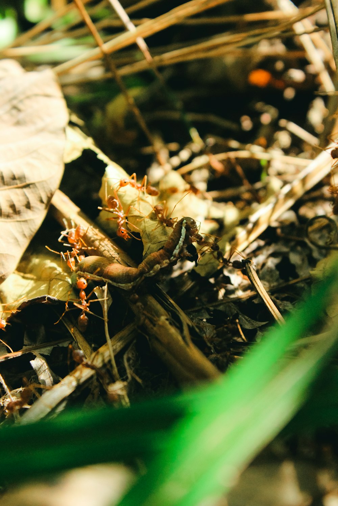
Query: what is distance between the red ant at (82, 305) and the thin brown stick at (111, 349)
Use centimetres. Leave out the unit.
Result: 1.0
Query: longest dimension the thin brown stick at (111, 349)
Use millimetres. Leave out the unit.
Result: 20
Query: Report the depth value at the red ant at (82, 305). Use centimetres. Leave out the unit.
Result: 7.2
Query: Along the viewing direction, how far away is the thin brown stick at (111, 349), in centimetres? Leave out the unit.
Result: 6.8
